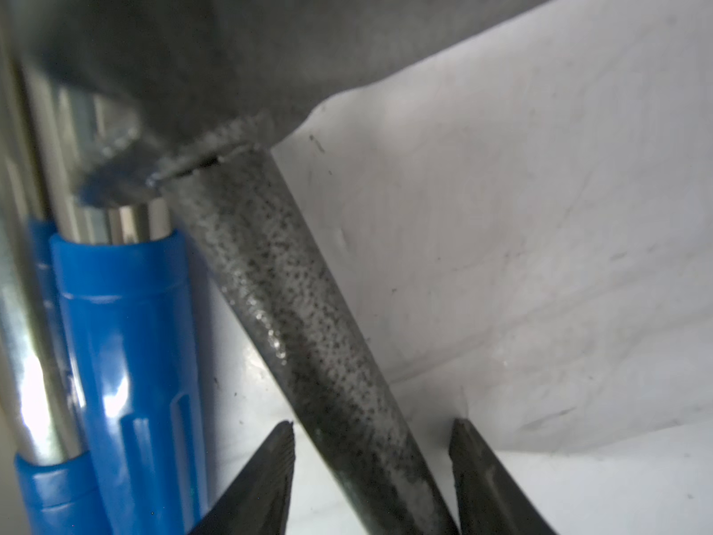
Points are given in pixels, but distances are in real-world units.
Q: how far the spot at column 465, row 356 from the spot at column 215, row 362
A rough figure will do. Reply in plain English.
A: That's roughly 8 cm.
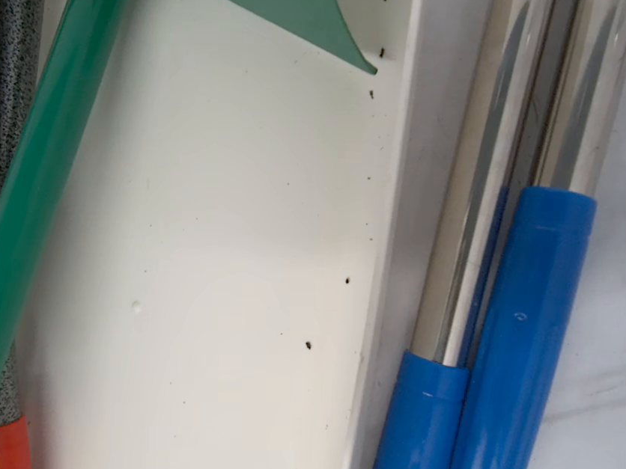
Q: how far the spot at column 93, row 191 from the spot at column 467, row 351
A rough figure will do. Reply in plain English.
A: That's roughly 19 cm.
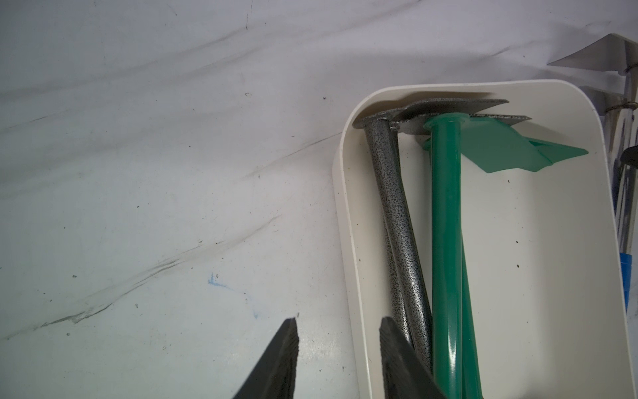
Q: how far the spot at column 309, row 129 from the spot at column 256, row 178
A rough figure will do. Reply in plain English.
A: That's roughly 7 cm.
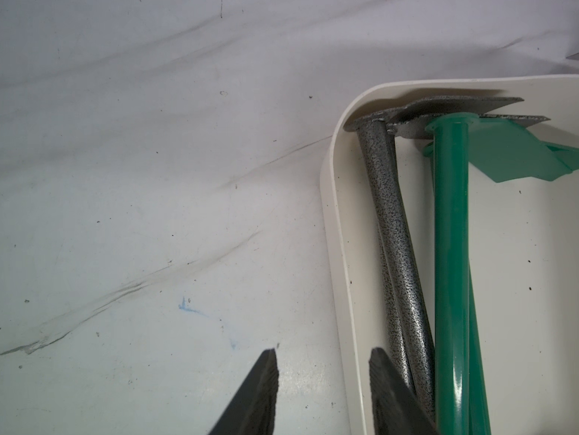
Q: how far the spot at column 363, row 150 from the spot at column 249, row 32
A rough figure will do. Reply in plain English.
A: That's roughly 15 cm.
